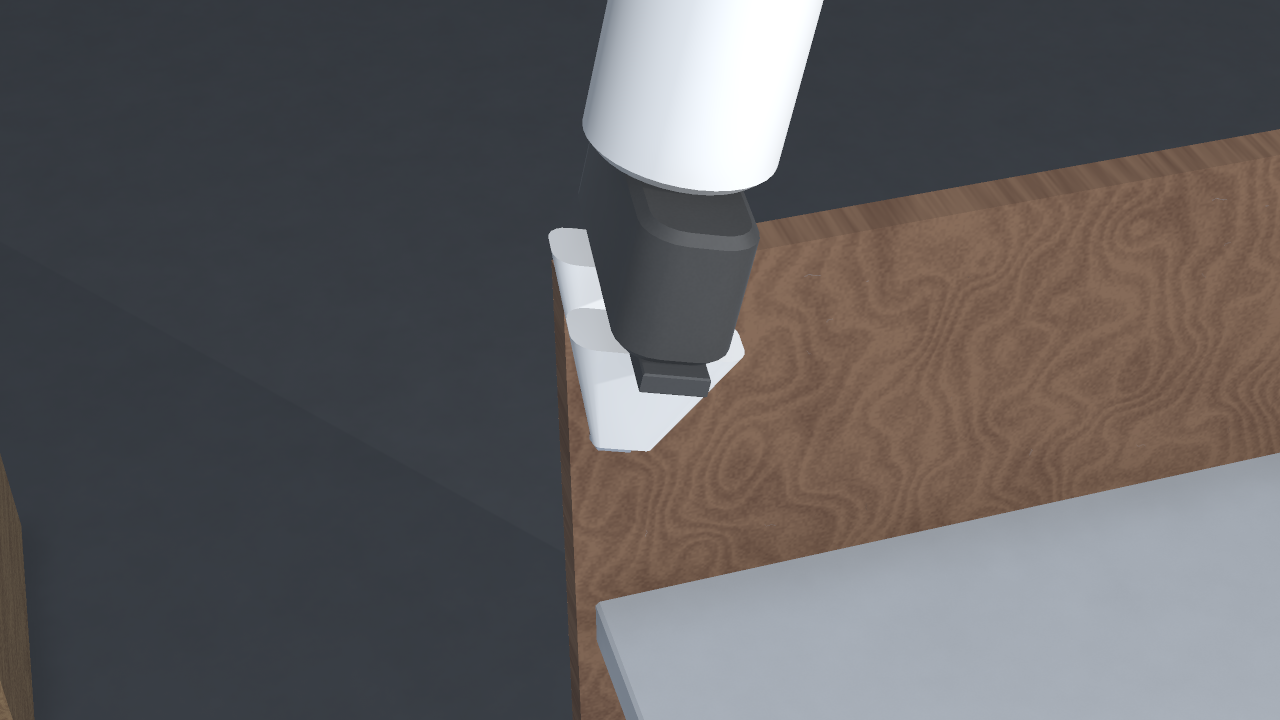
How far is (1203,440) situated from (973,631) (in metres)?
0.18

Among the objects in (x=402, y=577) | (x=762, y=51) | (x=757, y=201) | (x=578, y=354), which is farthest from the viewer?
(x=757, y=201)

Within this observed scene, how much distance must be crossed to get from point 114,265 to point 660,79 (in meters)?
2.13

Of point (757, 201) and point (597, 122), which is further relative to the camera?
point (757, 201)

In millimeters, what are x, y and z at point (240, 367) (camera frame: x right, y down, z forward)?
(-480, 9, 2339)

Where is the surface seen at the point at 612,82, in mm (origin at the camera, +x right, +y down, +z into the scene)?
(-7, -71, 497)

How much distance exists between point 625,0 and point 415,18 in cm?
255.9

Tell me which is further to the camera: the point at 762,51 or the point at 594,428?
the point at 594,428

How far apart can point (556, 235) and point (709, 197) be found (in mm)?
74

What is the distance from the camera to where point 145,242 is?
8.328 feet

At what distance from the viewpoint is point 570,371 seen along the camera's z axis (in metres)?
0.88

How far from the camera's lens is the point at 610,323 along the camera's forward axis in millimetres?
513

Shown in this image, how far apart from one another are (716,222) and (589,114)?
0.05 m

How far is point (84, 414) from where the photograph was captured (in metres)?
2.27

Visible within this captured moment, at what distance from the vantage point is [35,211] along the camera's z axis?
259.5cm

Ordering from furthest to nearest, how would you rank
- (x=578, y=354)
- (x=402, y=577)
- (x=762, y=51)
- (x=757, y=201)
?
(x=757, y=201)
(x=402, y=577)
(x=578, y=354)
(x=762, y=51)

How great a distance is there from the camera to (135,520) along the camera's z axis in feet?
7.01

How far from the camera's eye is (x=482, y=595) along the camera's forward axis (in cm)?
204.5

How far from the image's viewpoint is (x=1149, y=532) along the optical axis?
39.91 inches

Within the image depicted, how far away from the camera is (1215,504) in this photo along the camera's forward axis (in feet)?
3.38

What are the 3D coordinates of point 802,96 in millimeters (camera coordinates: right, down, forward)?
(234, -379, 2802)

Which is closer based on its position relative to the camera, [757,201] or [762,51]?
[762,51]

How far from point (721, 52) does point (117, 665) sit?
5.378ft
